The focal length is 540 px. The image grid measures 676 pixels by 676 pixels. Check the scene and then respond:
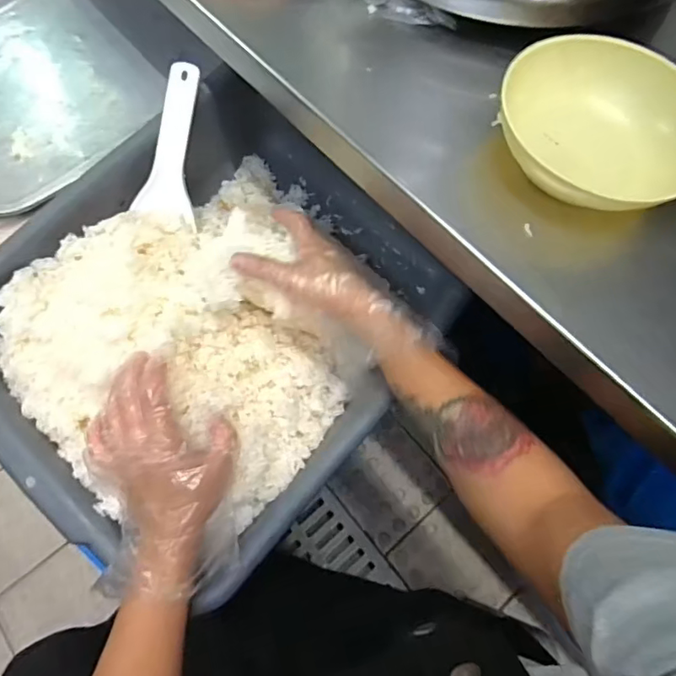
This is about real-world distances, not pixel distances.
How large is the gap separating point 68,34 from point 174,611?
0.72 meters

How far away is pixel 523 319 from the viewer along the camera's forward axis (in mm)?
392

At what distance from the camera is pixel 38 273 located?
51.8 centimetres

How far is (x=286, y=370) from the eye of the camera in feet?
1.78

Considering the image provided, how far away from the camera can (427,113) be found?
0.58m

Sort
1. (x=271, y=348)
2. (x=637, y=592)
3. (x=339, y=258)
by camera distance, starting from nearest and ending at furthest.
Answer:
(x=637, y=592)
(x=339, y=258)
(x=271, y=348)

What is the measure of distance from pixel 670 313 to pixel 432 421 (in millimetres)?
185

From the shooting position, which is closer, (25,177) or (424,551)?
(25,177)

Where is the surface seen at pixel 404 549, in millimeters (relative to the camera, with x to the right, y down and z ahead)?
(126, 408, 1118)

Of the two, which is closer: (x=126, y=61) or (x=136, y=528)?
(x=136, y=528)

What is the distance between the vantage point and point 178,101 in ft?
1.78

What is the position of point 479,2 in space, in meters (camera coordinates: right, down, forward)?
(0.124, -0.297, 0.461)

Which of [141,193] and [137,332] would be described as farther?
[141,193]

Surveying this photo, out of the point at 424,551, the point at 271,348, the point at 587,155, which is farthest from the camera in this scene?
the point at 424,551

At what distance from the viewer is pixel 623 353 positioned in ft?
1.20

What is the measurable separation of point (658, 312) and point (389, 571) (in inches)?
33.96

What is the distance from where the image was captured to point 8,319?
19.32 inches

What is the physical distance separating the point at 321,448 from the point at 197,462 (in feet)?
0.39

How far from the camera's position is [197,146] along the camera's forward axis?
1.913ft

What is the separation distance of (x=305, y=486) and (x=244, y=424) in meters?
0.08

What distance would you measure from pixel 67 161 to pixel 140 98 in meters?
0.13

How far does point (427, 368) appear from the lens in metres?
0.43

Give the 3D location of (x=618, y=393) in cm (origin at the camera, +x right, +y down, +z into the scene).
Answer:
(17.9, 3.4, 36.4)
